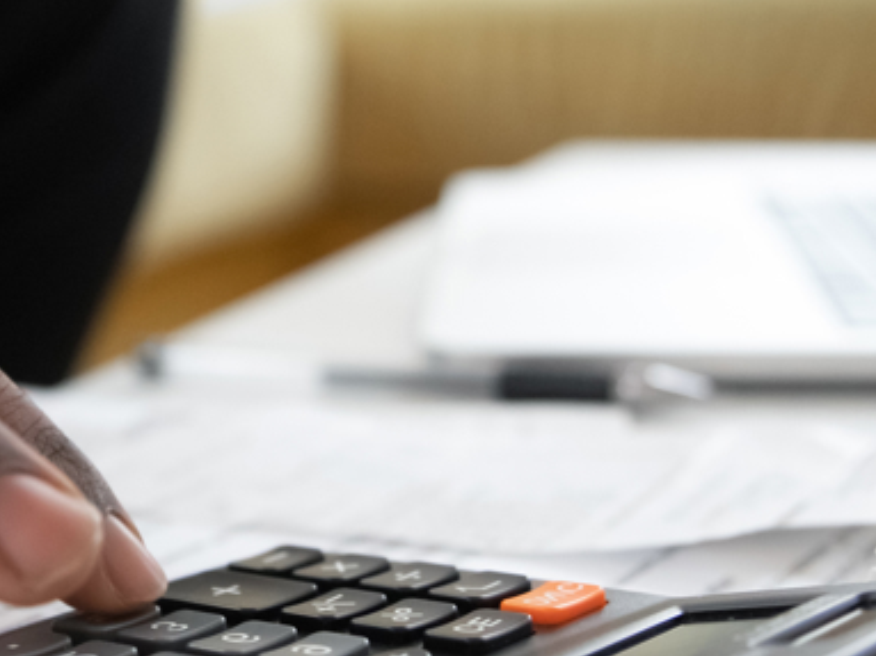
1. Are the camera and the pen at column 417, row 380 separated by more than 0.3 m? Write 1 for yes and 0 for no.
1
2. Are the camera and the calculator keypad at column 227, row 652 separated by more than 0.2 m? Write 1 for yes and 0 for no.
1
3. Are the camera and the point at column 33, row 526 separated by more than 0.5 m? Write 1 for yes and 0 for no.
0
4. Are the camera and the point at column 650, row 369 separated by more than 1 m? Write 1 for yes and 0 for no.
0
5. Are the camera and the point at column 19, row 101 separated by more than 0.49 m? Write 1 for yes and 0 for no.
1
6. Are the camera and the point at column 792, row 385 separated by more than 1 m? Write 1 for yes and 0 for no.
0
